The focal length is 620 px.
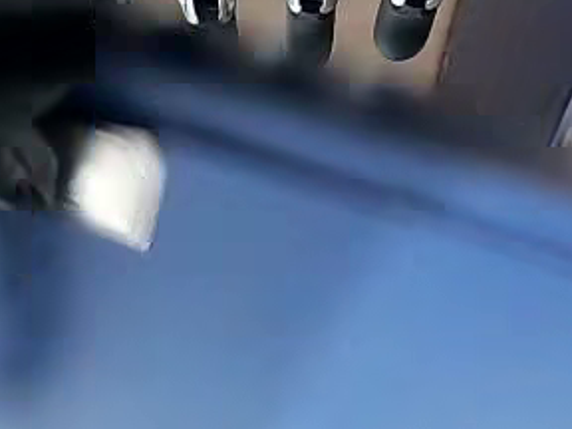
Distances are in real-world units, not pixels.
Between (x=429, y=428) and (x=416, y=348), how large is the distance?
1.8cm

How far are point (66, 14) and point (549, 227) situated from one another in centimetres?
8.7

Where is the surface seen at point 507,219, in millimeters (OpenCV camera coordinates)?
(36, 1, 113)

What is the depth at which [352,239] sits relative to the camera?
115 millimetres

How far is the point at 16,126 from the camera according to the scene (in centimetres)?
5.9

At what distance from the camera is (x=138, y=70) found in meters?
0.101

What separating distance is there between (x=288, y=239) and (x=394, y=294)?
22 millimetres

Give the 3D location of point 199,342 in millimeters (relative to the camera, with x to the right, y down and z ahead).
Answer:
(-17, 25, 123)

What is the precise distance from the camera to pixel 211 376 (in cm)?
12.6

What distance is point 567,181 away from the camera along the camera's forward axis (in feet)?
0.374

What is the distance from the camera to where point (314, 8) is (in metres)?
0.168

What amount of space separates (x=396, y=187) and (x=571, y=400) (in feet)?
0.177

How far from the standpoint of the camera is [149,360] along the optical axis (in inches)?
4.91

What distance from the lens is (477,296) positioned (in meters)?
0.120
